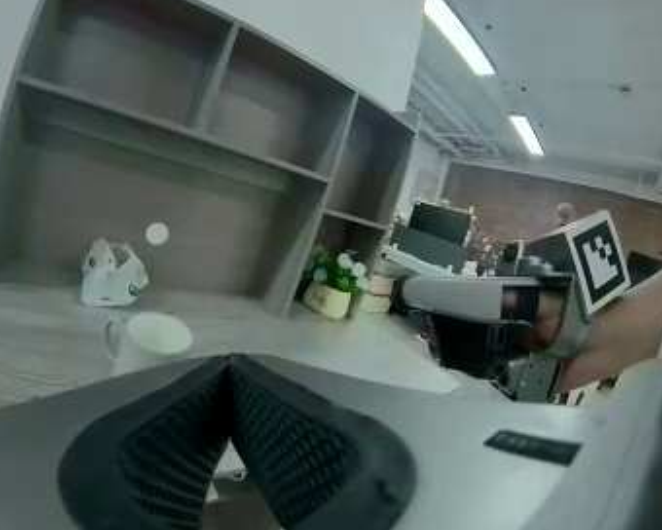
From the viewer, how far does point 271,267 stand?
0.75 meters

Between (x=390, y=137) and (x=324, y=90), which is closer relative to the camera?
(x=324, y=90)

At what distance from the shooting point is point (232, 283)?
2.394 ft

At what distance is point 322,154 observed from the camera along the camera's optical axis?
66.3cm

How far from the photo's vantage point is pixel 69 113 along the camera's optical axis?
33.5 centimetres

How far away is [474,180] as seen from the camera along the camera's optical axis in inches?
215.09

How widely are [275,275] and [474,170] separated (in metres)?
5.80

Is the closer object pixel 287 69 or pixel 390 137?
pixel 287 69

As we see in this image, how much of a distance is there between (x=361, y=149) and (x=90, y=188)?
28.71 inches

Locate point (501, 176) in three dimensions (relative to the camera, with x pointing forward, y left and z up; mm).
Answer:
(5191, -3159, 1448)

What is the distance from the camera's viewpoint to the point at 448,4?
61.57 inches

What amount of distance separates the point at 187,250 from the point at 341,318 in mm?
473

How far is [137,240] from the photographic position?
0.53 metres

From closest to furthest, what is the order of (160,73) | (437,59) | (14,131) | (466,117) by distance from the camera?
1. (14,131)
2. (160,73)
3. (437,59)
4. (466,117)

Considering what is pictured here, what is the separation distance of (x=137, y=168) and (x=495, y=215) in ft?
19.25

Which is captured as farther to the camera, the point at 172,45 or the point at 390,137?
the point at 390,137

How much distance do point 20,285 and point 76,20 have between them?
1.667ft

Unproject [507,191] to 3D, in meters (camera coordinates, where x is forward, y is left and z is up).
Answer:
(5.115, -3.180, 1.147)

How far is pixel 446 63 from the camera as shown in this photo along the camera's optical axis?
2.92 meters

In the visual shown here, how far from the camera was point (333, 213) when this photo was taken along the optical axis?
2.244 feet

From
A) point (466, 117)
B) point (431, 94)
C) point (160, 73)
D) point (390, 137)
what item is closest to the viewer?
point (160, 73)

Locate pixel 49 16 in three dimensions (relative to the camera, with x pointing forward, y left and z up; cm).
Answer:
(20.4, 40.6, 37.6)

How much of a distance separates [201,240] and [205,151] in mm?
210
